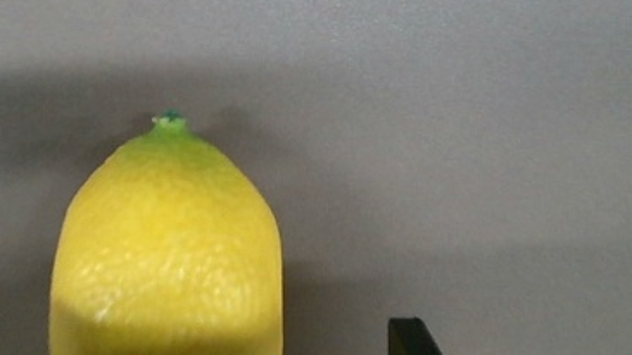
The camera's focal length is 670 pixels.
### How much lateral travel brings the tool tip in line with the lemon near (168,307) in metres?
left: 0.005 m

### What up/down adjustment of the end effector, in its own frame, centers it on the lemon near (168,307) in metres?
up: 0.013 m

